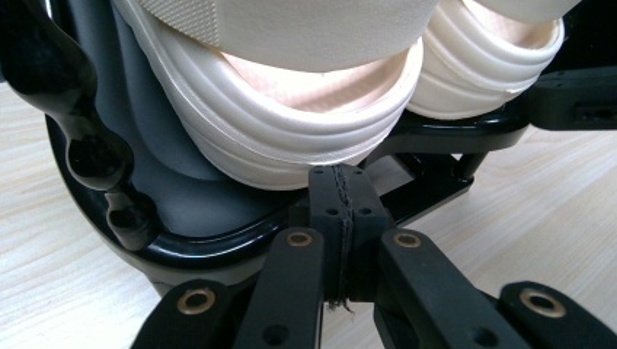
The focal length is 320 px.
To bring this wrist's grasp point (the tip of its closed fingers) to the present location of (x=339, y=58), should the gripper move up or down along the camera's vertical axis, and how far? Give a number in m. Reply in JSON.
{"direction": "up", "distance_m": 0.043}

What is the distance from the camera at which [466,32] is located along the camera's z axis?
126 mm

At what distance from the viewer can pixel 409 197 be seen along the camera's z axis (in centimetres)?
26.5

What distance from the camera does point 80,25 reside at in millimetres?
135

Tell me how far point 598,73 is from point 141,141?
214mm

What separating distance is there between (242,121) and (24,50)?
44 mm

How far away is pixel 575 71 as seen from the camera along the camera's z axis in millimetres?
157

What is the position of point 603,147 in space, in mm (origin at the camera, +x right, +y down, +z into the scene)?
(331, -31, 353)

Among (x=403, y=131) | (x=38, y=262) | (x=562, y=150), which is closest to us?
(x=403, y=131)

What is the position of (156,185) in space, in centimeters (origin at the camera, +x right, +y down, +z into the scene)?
(-6.2, 0.4, 12.8)

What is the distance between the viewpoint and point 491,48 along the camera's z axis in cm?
12.8

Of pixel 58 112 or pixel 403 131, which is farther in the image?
pixel 403 131

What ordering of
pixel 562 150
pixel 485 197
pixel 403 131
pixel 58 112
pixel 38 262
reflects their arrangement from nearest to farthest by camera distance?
pixel 58 112 → pixel 403 131 → pixel 38 262 → pixel 485 197 → pixel 562 150

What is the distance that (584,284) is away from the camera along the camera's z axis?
9.45 inches

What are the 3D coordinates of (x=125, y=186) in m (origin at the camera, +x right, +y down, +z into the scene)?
(-0.057, 0.004, 0.098)

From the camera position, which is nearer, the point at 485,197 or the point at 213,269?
the point at 213,269

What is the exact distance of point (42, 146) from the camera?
0.935 feet

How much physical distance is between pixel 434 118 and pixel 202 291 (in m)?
0.146

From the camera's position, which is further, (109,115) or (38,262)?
(38,262)

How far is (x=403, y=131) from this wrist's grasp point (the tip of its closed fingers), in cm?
7.4

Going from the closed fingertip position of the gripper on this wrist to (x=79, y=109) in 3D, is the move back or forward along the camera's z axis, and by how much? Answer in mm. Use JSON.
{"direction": "back", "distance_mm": 39}

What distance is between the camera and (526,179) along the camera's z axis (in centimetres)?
30.9

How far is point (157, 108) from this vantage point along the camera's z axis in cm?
13.8

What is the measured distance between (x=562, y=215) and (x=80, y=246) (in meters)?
0.397

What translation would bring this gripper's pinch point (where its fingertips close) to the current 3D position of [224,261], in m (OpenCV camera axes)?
(-0.042, 0.025, 0.007)
